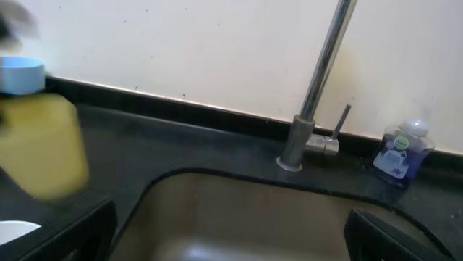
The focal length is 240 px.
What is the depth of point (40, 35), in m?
0.460
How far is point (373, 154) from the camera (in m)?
0.496
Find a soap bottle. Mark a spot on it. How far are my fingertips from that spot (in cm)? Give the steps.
Where the fingertips would meet: at (231, 205), depth ≈ 9.9 cm
Soap bottle: at (406, 147), depth ≈ 43.4 cm
Forward = object depth - fingertip depth = 43.4 - 9.9 = 33.5 cm
Right of the fingertips ≈ 32.4 cm
Down from the fingertips ≈ -0.3 cm
Straight-line distance = sqrt(forward^2 + right^2 + down^2) = sqrt(33.5^2 + 32.4^2 + (-0.3)^2) = 46.6 cm
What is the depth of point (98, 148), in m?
0.382
